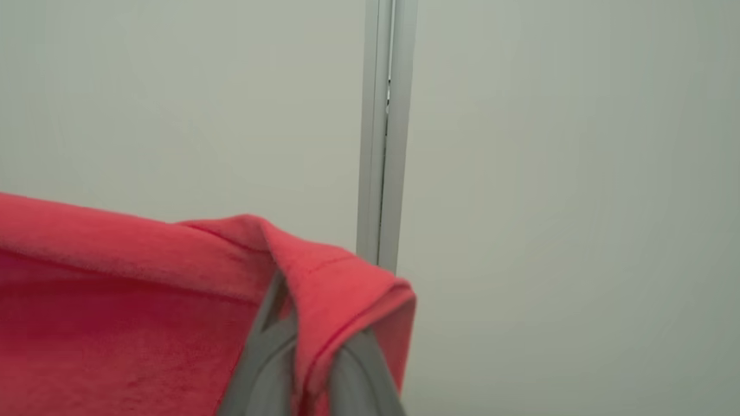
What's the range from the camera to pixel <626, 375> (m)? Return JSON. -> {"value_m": 0.54}
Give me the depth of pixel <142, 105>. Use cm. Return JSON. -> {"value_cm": 60}
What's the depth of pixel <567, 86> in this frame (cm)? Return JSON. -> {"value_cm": 46}
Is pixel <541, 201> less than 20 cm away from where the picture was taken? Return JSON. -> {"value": false}
